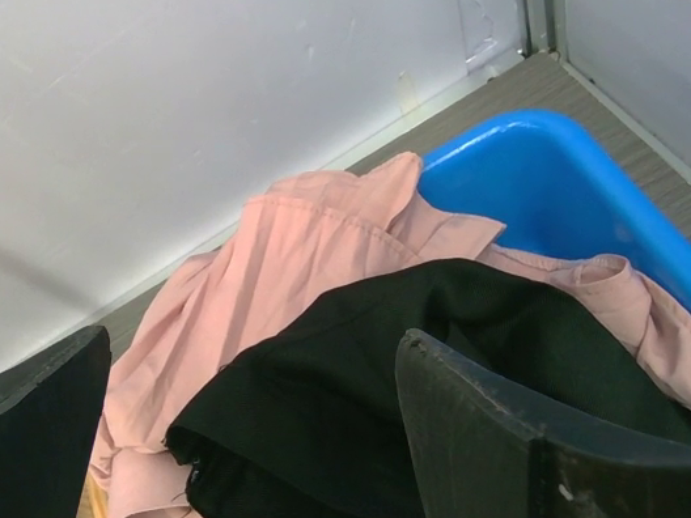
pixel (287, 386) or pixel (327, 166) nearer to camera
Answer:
pixel (287, 386)
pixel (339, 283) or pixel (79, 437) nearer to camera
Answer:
pixel (79, 437)
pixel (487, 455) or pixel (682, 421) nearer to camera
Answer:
pixel (487, 455)
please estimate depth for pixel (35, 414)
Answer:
94 millimeters
